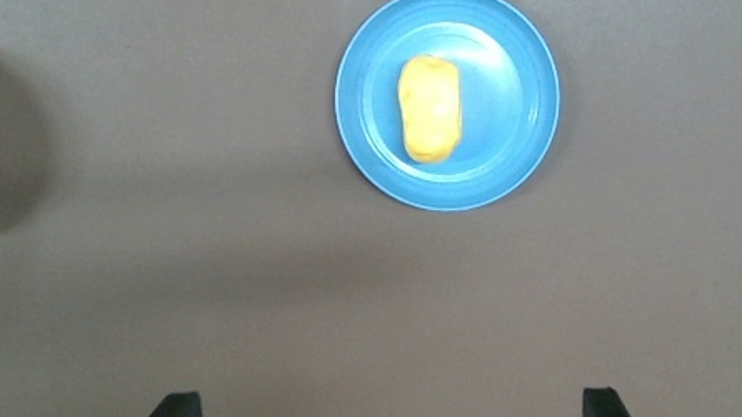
> Would the yellow potato at pixel (429, 84) take up less room on the table than the plate at pixel (462, 25)?
yes
> Which word should go in the gap of 'in real life, the yellow potato at pixel (429, 84) is ___ than the plate at pixel (462, 25)', smaller or bigger?
smaller
